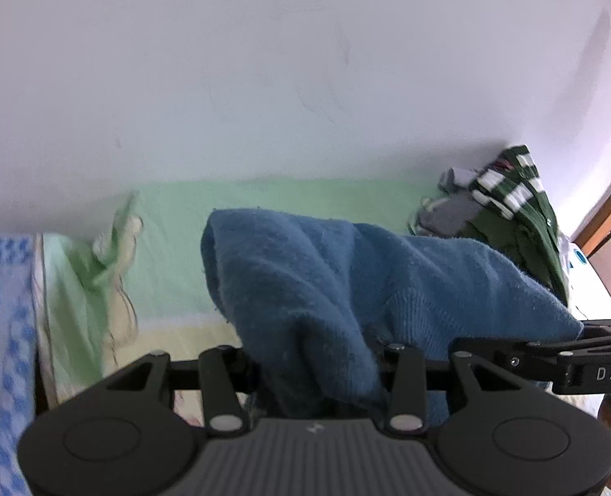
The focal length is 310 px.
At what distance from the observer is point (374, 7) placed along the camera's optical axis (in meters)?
0.289

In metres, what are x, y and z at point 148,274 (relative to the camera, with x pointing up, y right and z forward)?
(-0.028, -0.177, 0.311)

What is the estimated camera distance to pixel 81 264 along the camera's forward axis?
1.213ft

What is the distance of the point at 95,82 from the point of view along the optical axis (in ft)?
0.863

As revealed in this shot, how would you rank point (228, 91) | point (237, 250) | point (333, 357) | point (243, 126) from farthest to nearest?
point (243, 126) → point (228, 91) → point (237, 250) → point (333, 357)

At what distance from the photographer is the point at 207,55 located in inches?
11.60

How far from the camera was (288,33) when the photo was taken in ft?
0.987

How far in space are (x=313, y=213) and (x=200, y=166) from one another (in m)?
0.177

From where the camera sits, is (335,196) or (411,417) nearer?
(411,417)

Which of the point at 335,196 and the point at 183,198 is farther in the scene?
the point at 335,196

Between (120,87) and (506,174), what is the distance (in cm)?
61.7

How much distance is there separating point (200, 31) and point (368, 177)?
35.1 cm

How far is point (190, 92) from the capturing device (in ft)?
1.064

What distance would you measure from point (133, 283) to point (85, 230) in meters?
0.213

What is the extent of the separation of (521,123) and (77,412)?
72.1cm

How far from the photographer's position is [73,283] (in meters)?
0.338

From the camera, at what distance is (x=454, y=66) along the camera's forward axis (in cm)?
37.1

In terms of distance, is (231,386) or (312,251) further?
(312,251)

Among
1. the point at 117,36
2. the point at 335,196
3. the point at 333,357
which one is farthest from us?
the point at 335,196

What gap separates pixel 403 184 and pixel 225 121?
333 millimetres

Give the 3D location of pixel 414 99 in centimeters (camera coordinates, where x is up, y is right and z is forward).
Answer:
(22.9, 16.3, 40.8)

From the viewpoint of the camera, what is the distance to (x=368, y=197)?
0.492 metres

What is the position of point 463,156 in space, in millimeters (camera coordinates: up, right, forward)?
(180, 304, 521)
